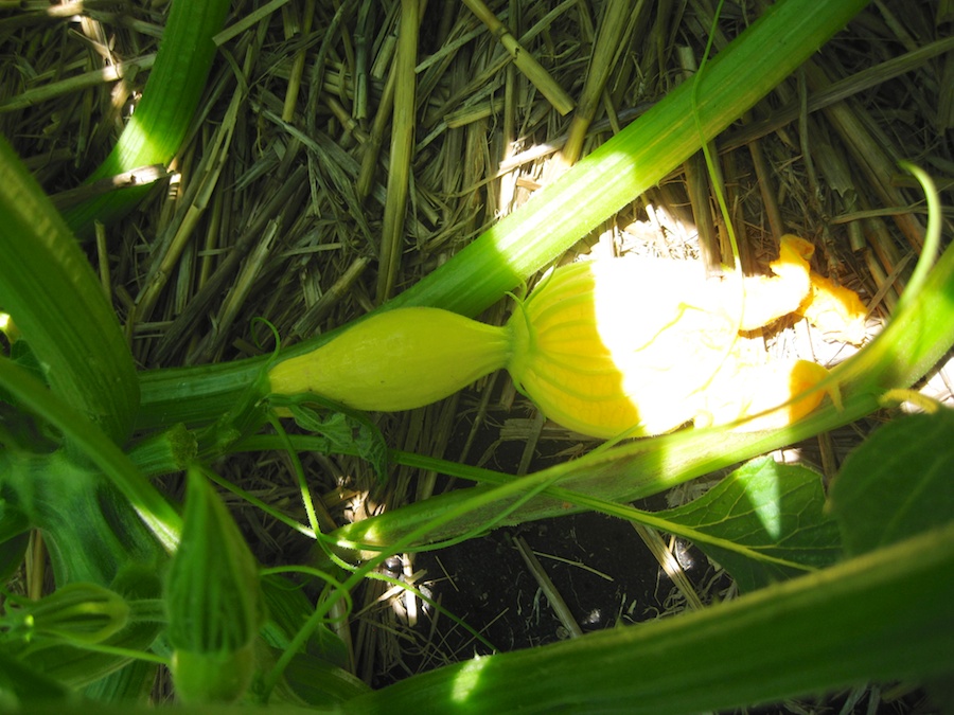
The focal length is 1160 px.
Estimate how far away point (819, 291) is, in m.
0.435
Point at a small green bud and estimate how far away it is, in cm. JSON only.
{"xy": [212, 601], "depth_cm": 27.4}
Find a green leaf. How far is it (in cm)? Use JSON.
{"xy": [763, 521], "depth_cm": 39.0}
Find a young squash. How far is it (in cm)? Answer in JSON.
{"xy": [592, 351], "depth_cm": 41.0}
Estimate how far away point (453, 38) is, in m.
0.472
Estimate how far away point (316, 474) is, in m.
0.480
